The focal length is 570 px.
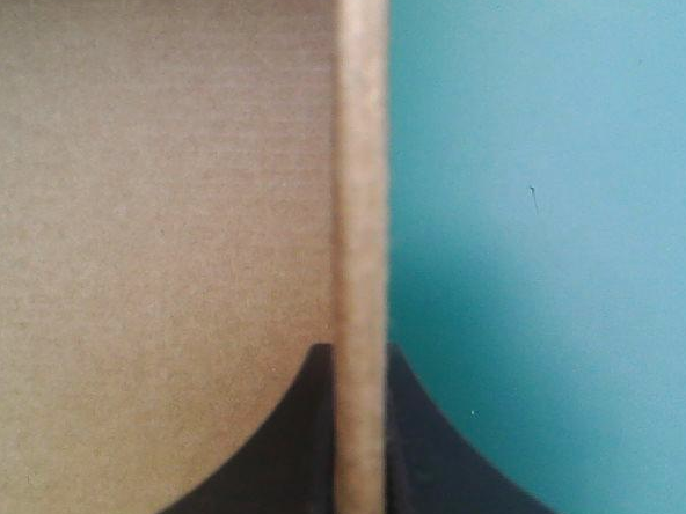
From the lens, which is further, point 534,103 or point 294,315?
point 534,103

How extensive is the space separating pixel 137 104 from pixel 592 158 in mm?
240

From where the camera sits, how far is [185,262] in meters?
0.153

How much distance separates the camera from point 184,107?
0.485ft

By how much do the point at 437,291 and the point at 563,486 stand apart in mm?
110

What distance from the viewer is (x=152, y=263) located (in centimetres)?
15.5

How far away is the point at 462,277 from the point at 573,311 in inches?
2.24

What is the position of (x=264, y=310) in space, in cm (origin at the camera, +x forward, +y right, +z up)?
(15.2, -2.1, -1.4)

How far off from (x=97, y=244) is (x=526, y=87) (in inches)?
9.98

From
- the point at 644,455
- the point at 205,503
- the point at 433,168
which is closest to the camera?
the point at 205,503

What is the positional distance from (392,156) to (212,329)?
0.209m

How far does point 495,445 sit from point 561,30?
0.751ft

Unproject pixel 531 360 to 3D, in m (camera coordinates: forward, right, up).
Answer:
(0.290, 0.094, -0.052)

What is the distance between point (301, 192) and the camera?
146mm

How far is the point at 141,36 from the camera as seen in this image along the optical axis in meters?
0.147

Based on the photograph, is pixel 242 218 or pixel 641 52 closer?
pixel 242 218

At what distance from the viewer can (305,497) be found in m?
0.069

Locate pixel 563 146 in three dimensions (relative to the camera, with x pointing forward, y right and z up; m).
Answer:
(0.307, 0.119, 0.060)

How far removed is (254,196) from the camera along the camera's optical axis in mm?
148

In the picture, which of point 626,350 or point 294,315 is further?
point 626,350

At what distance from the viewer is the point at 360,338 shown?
8.1 cm

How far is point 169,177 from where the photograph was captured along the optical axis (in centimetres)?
15.1

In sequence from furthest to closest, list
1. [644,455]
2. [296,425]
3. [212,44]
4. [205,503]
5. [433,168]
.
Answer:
[433,168]
[644,455]
[212,44]
[296,425]
[205,503]
